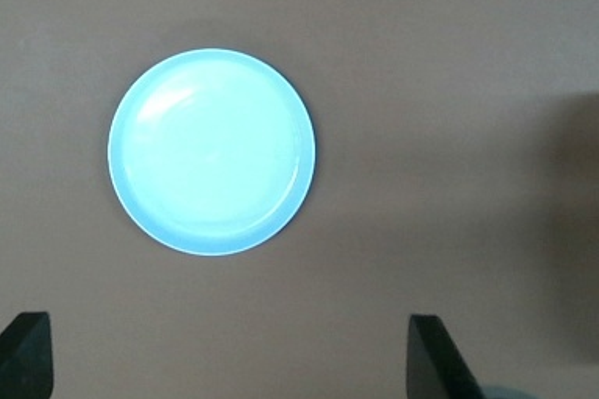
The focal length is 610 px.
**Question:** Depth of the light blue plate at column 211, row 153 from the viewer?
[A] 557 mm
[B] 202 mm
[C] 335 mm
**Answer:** A

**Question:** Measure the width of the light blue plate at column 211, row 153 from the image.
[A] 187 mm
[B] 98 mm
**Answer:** A

